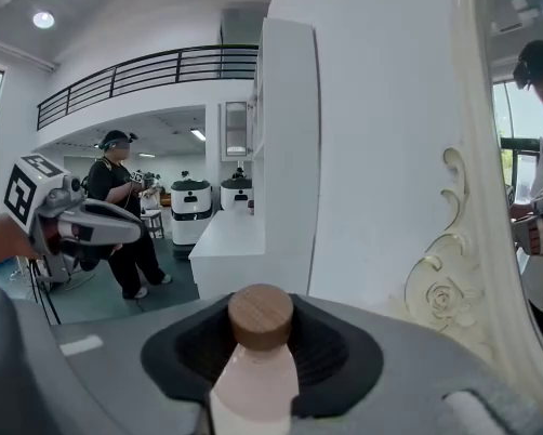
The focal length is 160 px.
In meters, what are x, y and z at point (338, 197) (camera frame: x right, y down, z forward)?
(0.243, -0.073, 0.576)

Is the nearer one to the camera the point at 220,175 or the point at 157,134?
the point at 220,175

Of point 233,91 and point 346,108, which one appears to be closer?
point 346,108

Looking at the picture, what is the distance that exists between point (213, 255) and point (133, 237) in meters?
0.583

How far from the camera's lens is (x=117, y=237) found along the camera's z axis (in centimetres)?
15.1

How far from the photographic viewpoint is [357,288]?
1.504 ft

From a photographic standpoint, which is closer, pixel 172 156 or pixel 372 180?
pixel 372 180

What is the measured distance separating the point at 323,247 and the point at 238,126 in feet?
4.493

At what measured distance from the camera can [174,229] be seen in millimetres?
1908

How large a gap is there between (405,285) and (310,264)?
56.8 cm

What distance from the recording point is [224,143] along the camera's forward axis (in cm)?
146.3

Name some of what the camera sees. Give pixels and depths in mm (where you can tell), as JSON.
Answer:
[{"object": "person", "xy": [107, 179]}, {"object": "round wooden cap", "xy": [262, 317], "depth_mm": 78}, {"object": "pale pink bottle", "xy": [249, 399]}]

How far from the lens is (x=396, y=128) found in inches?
11.40

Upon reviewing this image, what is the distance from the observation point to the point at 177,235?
190.7 centimetres

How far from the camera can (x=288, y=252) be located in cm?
77.7

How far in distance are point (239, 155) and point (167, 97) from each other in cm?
213.2

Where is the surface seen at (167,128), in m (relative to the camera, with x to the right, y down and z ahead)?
(-2.526, -2.198, 3.283)

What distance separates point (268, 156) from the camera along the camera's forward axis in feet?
2.141
